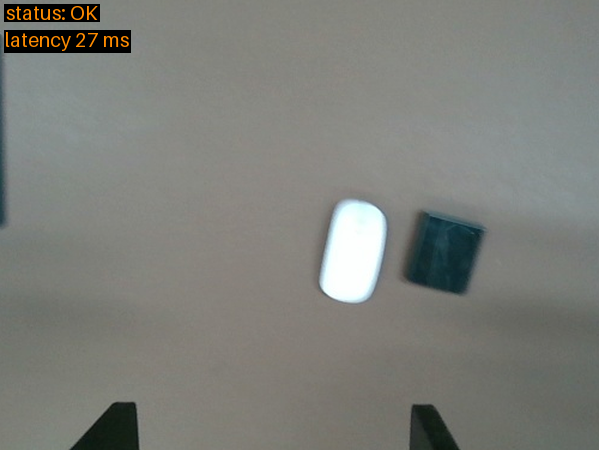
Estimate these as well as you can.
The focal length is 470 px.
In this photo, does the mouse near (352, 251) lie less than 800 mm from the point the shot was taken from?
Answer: yep
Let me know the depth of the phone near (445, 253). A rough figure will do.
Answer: Around 524 mm.
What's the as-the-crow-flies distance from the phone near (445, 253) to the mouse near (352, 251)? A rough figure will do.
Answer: It comes to 109 mm.
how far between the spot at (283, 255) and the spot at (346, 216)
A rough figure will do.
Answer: Around 84 mm, point to point.
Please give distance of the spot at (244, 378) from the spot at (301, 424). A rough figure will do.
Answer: About 88 mm.
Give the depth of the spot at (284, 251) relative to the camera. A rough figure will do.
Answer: Close to 524 mm.
